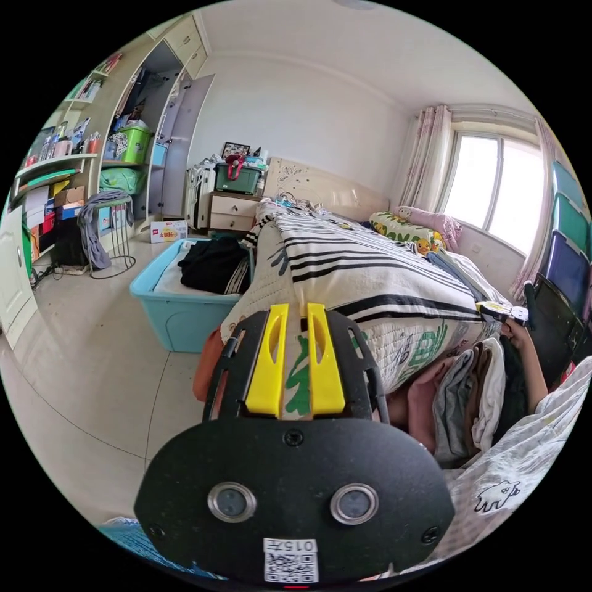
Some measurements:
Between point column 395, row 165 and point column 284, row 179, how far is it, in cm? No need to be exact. It's about 245 centimetres.
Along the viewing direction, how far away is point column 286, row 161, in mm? Around 2392 millimetres.
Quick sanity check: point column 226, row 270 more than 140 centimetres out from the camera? No.
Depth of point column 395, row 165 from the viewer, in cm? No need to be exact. Estimated at 265 centimetres.
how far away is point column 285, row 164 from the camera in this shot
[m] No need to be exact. The depth is 2.41 metres.
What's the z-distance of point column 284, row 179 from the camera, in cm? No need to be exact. It's about 253 centimetres away.
